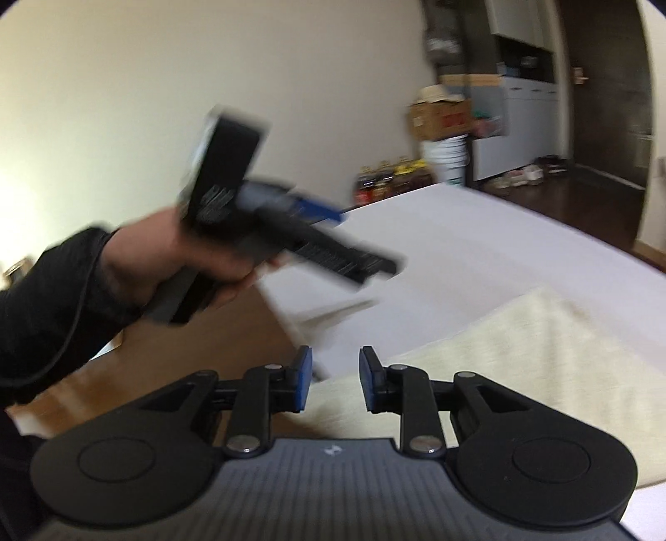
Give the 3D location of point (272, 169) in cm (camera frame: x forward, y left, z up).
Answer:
(169.9, 36.5, 65.6)

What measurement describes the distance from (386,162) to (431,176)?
32.8 cm

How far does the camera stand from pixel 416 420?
0.212ft

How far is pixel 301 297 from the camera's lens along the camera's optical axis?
0.320 meters

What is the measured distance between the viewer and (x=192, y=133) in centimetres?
140.3

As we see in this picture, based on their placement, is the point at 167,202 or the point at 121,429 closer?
the point at 121,429

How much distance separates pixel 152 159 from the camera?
1.358m

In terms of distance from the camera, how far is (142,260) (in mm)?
190

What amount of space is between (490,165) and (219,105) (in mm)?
1945

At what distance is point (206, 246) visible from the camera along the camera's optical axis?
0.664ft

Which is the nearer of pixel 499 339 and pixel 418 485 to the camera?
pixel 418 485

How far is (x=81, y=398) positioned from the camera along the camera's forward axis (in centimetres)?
108.7

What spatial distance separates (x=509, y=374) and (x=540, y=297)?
0.104 meters

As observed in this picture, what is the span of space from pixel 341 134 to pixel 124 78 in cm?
135.6

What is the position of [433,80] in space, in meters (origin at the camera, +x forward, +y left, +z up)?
(1.889, -0.745, 1.520)

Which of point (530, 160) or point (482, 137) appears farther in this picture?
point (530, 160)

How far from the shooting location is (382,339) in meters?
0.249
